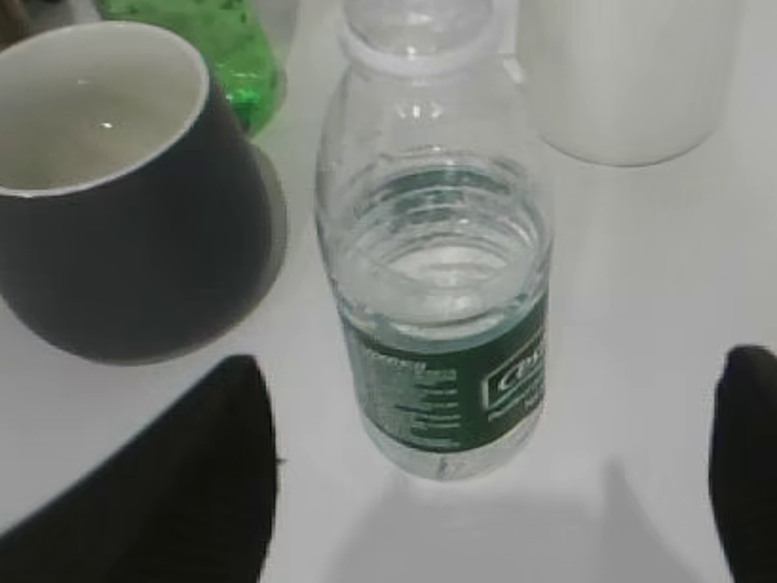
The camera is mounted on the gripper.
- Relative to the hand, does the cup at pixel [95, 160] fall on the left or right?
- Left
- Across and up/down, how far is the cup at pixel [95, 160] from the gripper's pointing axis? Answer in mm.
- Left 130 mm, down 34 mm
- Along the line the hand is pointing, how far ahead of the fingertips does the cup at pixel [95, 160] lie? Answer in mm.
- 197 mm
